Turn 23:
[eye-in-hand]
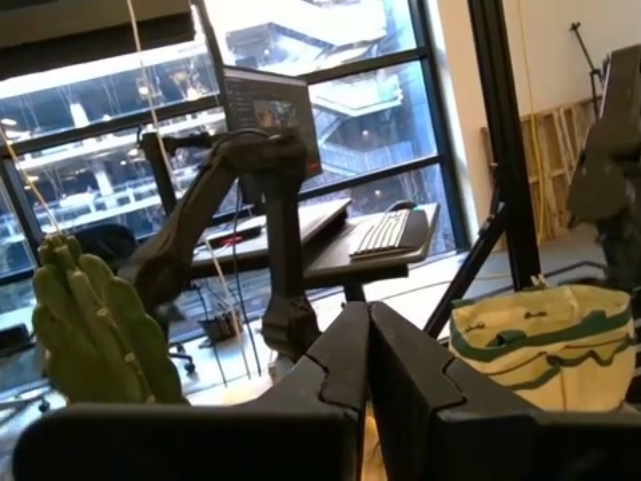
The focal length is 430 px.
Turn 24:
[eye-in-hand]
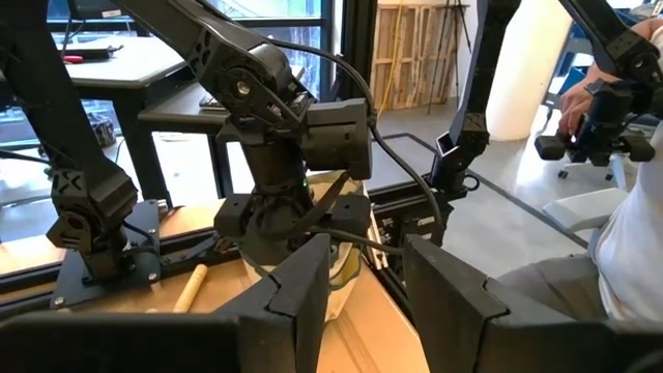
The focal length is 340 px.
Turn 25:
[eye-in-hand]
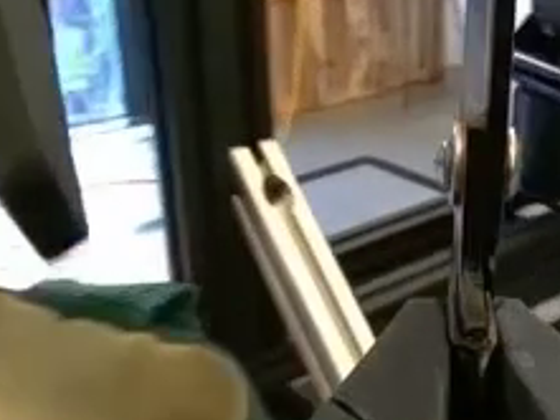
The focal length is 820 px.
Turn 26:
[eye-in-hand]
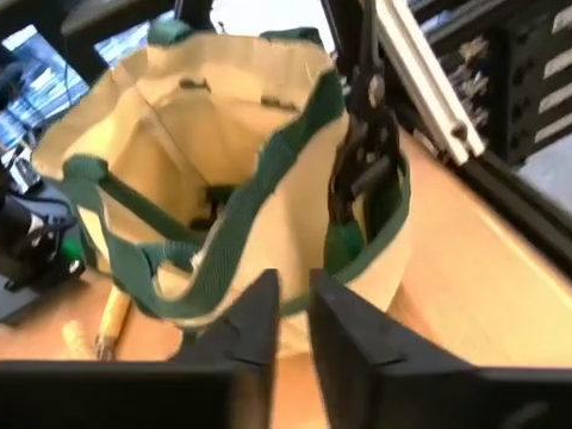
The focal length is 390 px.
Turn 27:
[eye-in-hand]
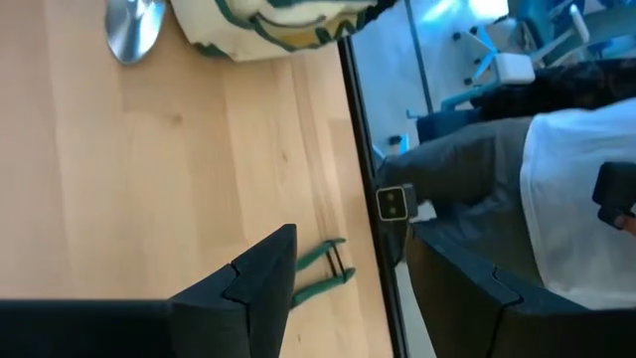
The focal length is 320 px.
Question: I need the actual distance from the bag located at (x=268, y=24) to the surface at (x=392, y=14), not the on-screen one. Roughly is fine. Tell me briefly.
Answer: I'd say 2.2 m.

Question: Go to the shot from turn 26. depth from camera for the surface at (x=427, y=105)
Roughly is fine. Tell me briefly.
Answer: It's about 0.3 m away.

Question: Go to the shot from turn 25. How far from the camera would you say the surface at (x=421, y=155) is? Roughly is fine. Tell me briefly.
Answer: The surface at (x=421, y=155) sits about 3.0 m away.

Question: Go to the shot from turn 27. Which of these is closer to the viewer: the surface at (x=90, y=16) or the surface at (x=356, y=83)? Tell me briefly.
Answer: The surface at (x=90, y=16) is nearer.

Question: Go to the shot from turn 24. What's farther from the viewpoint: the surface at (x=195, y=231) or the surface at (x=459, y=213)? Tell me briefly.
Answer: Looks like the surface at (x=459, y=213).

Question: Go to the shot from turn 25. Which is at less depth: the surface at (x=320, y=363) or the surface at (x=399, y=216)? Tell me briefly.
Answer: The closer one is the surface at (x=320, y=363).

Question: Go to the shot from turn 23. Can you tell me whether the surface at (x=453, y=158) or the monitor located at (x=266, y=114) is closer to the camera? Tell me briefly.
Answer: I'd say the monitor located at (x=266, y=114).

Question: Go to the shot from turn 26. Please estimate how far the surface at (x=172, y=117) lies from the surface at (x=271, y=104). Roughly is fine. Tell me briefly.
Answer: It's about 0.1 m.

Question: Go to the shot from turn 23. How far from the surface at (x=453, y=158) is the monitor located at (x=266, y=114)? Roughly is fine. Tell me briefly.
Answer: Roughly 2.5 m.

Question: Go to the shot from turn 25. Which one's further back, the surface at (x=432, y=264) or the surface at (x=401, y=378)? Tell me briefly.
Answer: The surface at (x=432, y=264) is deeper.

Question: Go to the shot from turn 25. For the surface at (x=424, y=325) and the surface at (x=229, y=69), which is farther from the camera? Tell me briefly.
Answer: The surface at (x=229, y=69) is the more distant one.

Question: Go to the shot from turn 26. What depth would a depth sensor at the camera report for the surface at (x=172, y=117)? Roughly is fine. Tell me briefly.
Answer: 0.3 m or so.

